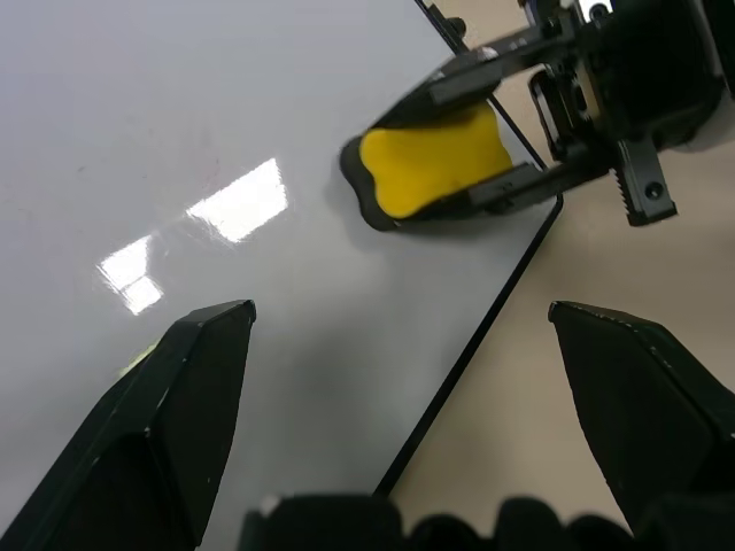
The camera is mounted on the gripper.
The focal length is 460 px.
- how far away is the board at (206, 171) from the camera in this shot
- Approximately 15.4 centimeters.
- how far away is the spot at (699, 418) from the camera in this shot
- Approximately 6.0 centimeters.
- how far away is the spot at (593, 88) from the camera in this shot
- Approximately 13.6 centimeters.
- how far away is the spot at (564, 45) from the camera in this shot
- Approximately 14.5 centimeters.
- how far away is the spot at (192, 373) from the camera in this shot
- Approximately 6.9 centimeters.
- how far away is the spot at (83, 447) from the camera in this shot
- Approximately 5.7 centimeters.
